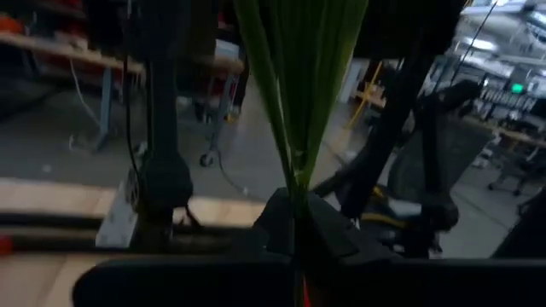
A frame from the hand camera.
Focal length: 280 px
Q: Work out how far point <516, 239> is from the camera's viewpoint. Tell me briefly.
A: 195 centimeters, roughly.
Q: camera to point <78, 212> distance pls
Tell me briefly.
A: That's 50 centimeters.
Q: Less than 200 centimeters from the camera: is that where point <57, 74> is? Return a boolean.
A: False
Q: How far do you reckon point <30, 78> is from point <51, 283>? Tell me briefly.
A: Looks like 352 centimeters.
